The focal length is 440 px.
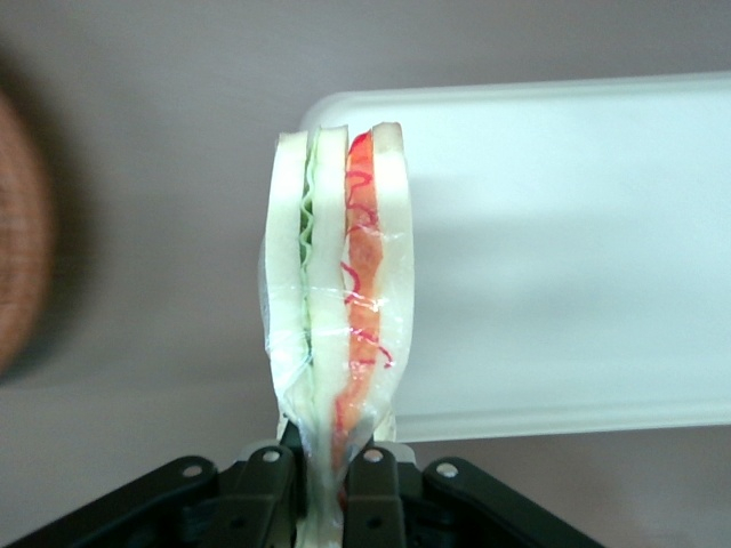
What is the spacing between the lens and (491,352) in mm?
350

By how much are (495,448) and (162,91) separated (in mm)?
373

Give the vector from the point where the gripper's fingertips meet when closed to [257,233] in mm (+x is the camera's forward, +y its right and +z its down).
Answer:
(159, -69, -86)

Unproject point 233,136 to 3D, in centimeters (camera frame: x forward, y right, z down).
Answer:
(30.4, -9.3, -9.9)

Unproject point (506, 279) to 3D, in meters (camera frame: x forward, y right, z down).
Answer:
(0.334, 0.104, -0.001)

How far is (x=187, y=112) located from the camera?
11.77 inches

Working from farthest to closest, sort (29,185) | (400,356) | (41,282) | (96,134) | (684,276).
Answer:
(684,276) → (96,134) → (41,282) → (29,185) → (400,356)

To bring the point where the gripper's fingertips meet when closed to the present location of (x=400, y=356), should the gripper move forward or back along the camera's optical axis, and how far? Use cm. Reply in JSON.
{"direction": "back", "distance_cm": 4.4}

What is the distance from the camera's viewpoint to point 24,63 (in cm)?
28.7

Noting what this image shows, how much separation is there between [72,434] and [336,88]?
34.8 centimetres

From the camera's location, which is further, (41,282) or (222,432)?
(222,432)

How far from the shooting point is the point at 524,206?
1.045 feet

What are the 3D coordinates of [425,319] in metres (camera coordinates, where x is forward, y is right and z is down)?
(0.342, 0.044, 0.030)

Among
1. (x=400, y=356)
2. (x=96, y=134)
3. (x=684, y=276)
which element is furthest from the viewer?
(x=684, y=276)

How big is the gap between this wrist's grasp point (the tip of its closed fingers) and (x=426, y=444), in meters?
0.235

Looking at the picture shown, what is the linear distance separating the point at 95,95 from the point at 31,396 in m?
0.243

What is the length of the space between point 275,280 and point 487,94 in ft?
0.788

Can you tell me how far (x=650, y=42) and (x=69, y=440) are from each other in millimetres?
529

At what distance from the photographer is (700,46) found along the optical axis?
11.51 inches

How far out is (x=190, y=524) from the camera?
105 millimetres

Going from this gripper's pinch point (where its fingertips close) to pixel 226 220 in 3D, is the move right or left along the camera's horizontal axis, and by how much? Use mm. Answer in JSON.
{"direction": "left", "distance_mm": 90}

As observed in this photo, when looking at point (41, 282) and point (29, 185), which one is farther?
point (41, 282)

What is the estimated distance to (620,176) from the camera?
0.313 m

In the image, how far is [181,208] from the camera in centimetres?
31.6

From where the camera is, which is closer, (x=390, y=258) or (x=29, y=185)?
(x=390, y=258)

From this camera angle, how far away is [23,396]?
355 millimetres

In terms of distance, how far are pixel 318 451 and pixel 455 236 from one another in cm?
23.2
